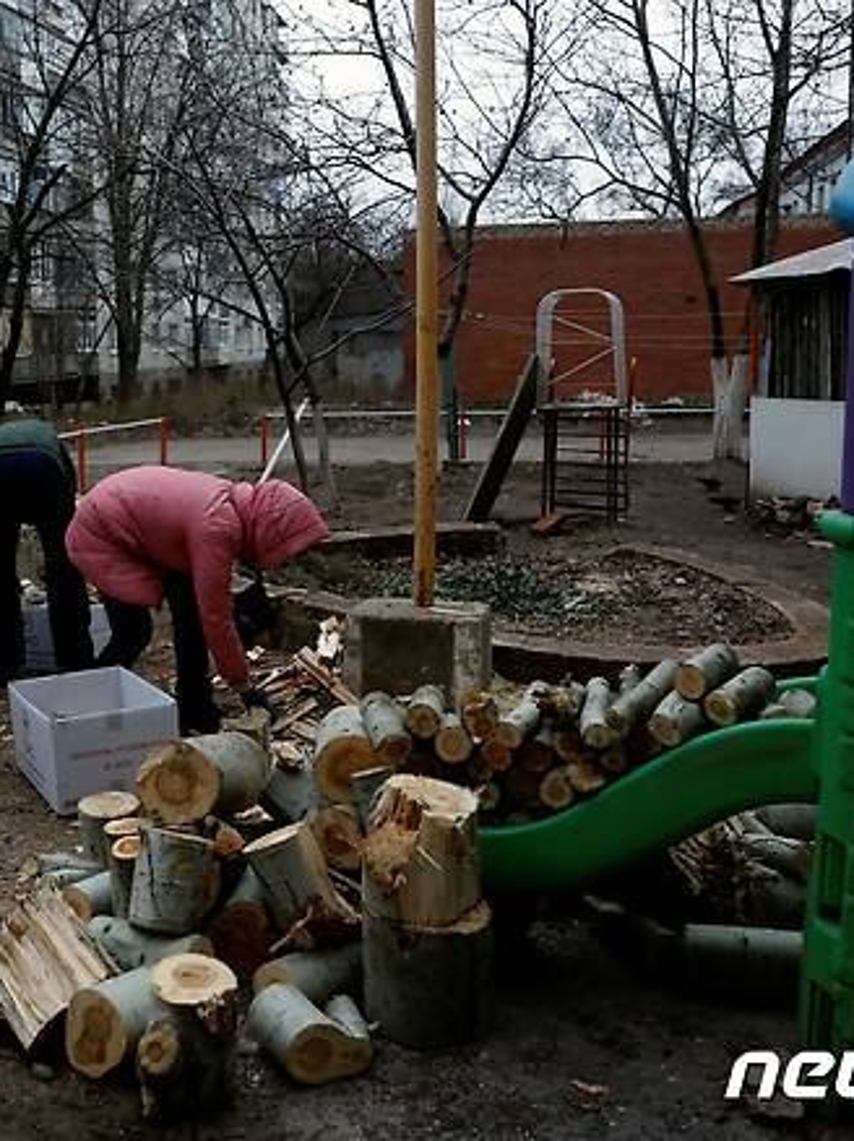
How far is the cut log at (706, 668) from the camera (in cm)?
371.8
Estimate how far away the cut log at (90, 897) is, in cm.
406.2
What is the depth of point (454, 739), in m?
3.766
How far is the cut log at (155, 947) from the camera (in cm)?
371.1
